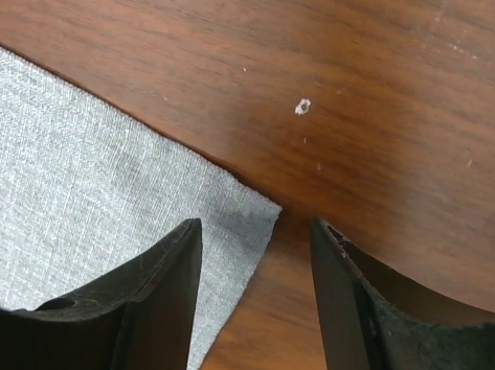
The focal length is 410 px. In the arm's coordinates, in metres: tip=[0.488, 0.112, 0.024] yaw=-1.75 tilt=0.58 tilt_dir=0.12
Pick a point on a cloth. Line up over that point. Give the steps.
Cloth: at (44, 187)
Going straight down, the gripper lands at: (259, 217)
Offset right in the picture ≈ -0.093 m
Offset up in the picture ≈ 0.004 m
Picture right, in the arm's axes = (cos(yaw), sin(yaw)) = (cos(-1.75), sin(-1.75)) = (-0.178, -0.984)
Picture up, in the arm's axes = (-sin(yaw), cos(yaw)) = (0.984, -0.178)
Move = offset right × picture right + offset up × picture up = -0.093 × (-0.178, -0.984) + 0.004 × (0.984, -0.178) = (0.020, 0.091) m
Target = tip + move = (0.488, 0.112) + (0.020, 0.091) = (0.508, 0.203) m
Distance to move = √(0.020² + 0.091²) = 0.093 m
Already lined up (within 0.02 m)? 0.093 ≥ 0.02, so no
